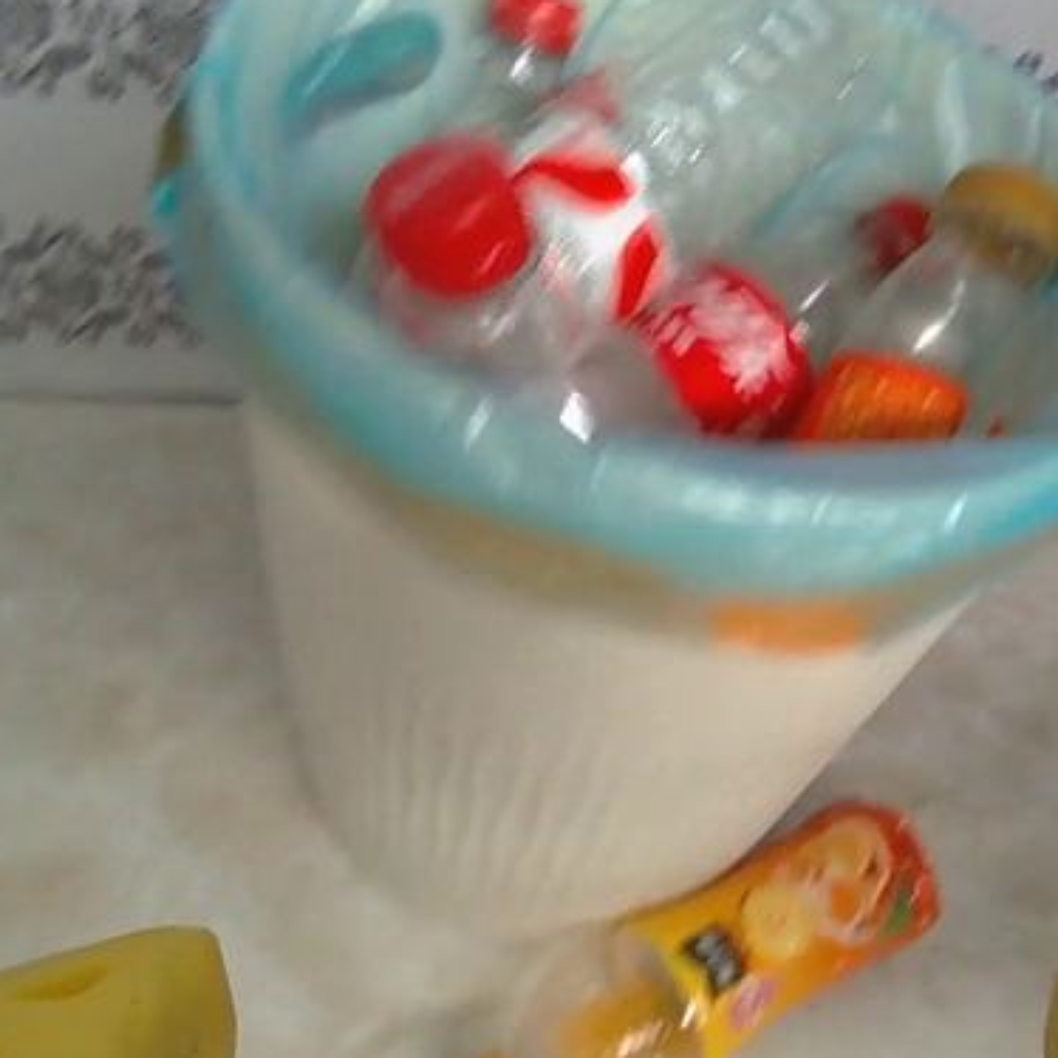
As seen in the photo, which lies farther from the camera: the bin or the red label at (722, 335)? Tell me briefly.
Probably the red label.
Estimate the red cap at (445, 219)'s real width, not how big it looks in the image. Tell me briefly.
Approximately 2.7 cm.
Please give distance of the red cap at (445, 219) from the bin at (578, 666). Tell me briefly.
approx 11.4 cm
